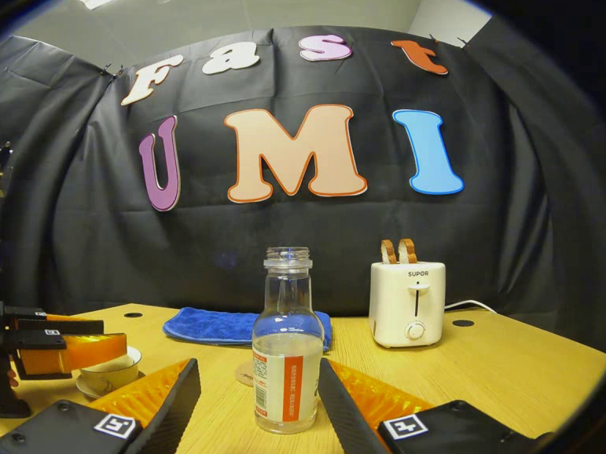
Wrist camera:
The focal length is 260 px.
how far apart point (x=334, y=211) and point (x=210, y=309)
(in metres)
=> They're about 0.460 meters apart.
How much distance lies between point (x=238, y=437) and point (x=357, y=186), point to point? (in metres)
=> The distance is about 0.591 meters.
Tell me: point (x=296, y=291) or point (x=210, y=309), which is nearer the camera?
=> That's point (x=296, y=291).
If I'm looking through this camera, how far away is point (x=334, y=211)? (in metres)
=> Close to 0.606 meters.
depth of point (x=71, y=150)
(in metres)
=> I'd say 0.666 meters.
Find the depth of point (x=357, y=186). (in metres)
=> Roughly 0.602 meters from the viewpoint.
